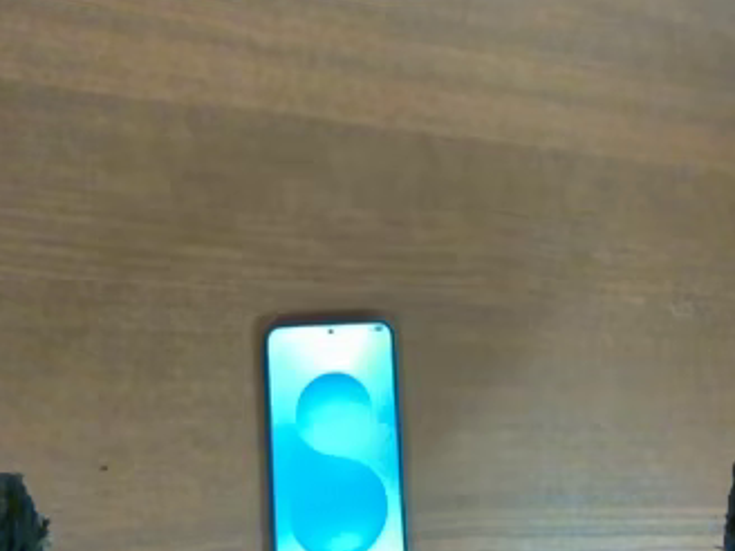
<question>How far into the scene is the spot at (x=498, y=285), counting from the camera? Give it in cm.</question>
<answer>I'd estimate 46.3 cm.</answer>
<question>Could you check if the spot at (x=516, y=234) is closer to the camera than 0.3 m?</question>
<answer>no</answer>
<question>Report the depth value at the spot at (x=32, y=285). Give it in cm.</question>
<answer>Around 37.8 cm.</answer>
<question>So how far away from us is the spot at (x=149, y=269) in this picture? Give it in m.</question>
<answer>Roughly 0.397 m.</answer>
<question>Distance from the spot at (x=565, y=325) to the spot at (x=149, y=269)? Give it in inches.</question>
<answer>10.3 in</answer>
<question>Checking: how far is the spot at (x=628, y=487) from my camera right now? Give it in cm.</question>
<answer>About 47.6 cm from the camera.</answer>
